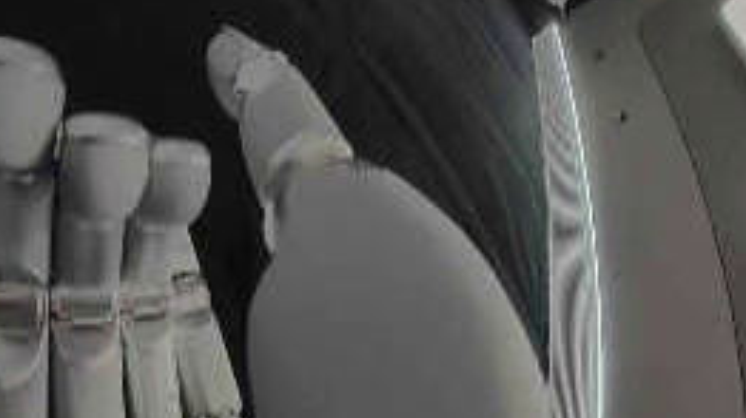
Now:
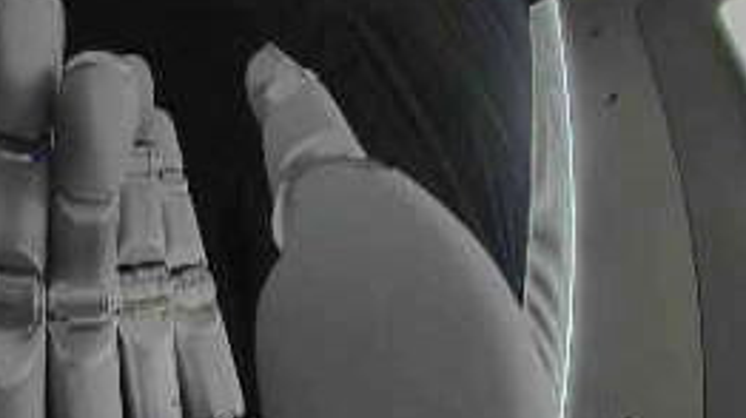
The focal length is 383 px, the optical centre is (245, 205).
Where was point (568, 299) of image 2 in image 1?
[595, 331]
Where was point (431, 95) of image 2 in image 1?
[443, 128]
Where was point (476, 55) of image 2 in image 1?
[485, 87]
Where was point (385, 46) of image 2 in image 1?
[394, 79]
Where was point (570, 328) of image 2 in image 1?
[601, 360]
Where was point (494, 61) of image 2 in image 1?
[501, 92]
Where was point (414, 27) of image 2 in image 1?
[421, 59]
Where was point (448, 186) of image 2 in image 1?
[467, 221]
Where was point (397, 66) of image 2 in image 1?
[407, 99]
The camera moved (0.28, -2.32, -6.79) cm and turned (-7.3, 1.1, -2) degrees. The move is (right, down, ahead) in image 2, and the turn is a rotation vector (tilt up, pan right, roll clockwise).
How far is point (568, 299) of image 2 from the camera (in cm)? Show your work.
Same point in image 1: (595, 331)
Lens distortion: too large to triangulate
Depth ≈ 125.2 cm
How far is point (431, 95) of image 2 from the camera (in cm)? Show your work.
Same point in image 1: (443, 128)
Lens distortion: too large to triangulate
Depth ≈ 113.8 cm
